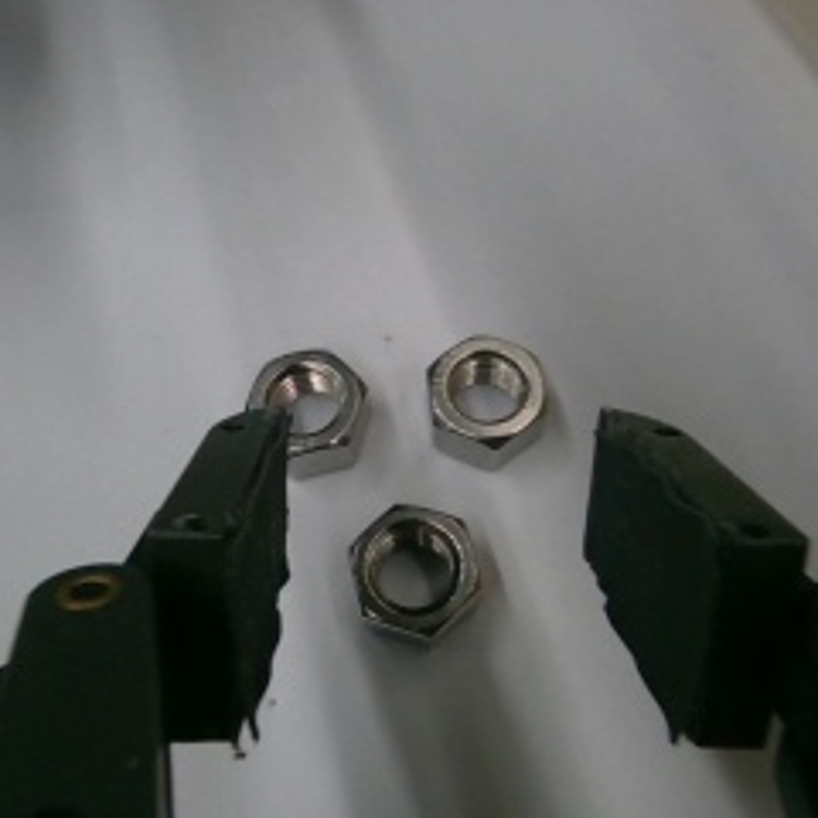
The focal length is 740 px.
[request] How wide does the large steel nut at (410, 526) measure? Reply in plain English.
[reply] The large steel nut at (410, 526) measures 0.9 in across.
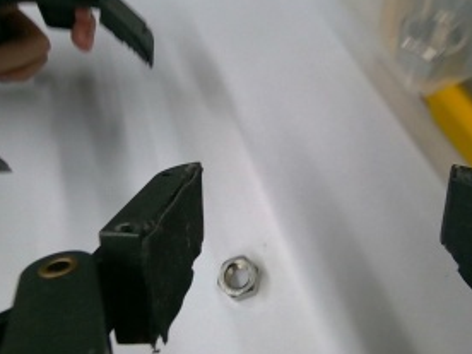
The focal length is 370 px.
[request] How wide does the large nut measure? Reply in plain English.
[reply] The large nut measures 0.9 in across.
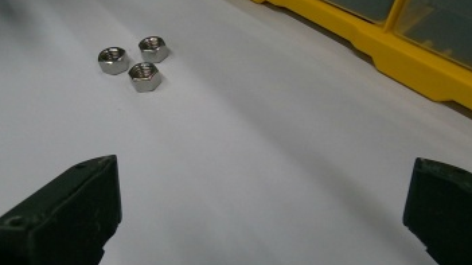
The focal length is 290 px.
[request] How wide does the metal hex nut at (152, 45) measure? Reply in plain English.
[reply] The metal hex nut at (152, 45) measures 0.8 in across.
